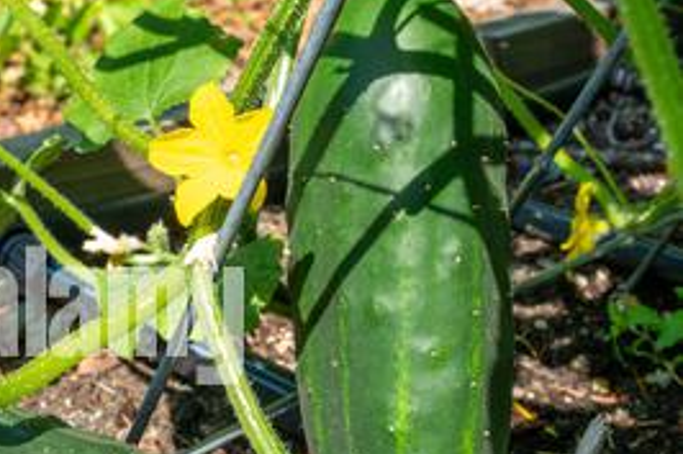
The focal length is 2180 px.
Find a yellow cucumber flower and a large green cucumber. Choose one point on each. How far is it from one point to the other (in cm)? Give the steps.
Yellow cucumber flower: at (211, 152), depth ≈ 70.8 cm
Large green cucumber: at (401, 278), depth ≈ 69.1 cm
Gap in the image plane ≈ 7.2 cm
Depth gap = 70.8 - 69.1 = 1.7 cm
Total distance = √(gap in the image plane² + depth gap²) = √(7.2² + 1.7²) = 7.4 cm
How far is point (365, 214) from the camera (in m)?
0.695
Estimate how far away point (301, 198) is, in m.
0.715
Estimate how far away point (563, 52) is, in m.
1.116
